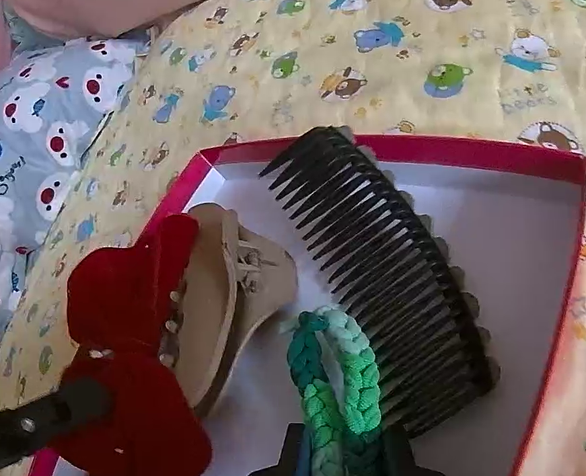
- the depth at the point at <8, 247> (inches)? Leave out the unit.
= 16
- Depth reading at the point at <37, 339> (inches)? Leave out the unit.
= 12
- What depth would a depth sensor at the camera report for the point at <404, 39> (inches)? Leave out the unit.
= 9
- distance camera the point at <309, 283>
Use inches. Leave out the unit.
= 7
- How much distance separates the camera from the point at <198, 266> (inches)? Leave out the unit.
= 7
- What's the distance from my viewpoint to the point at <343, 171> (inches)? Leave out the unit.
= 6
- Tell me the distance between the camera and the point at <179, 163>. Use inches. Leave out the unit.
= 12
